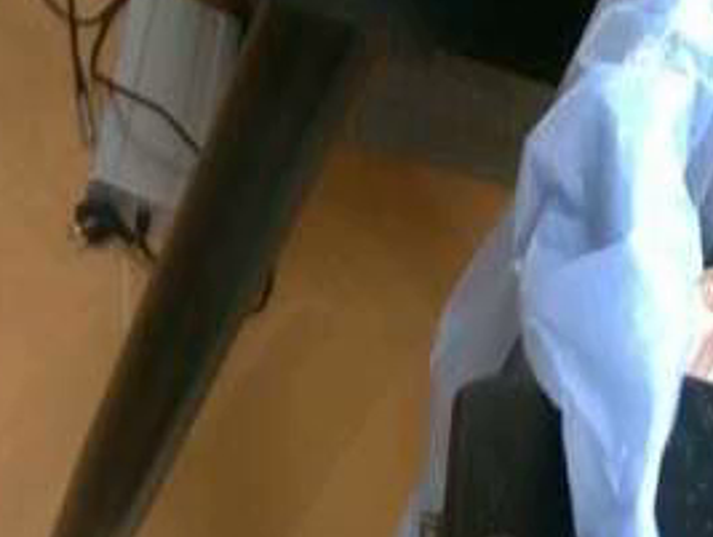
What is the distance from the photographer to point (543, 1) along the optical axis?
0.240m

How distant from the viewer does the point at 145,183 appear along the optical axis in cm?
101.6

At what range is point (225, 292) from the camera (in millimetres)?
408

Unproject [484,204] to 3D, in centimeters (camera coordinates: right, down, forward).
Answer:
(19.3, -7.0, 128.0)

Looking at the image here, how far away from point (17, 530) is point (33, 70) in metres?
0.416

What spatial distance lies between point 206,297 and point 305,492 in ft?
1.942

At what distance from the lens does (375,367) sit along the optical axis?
1.083 meters

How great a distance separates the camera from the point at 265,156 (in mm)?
361

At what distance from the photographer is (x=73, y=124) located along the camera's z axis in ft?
3.477

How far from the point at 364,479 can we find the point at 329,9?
80.5cm

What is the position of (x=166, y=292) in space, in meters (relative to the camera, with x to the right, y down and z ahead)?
(-0.085, 0.009, 0.420)

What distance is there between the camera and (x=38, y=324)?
94.1 cm

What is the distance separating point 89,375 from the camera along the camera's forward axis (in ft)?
3.078

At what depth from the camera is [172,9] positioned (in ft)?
3.708

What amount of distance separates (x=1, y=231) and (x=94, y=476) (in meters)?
0.530

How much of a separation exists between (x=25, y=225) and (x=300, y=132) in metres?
0.710

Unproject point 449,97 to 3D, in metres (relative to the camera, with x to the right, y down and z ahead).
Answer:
(0.133, -0.176, 1.211)
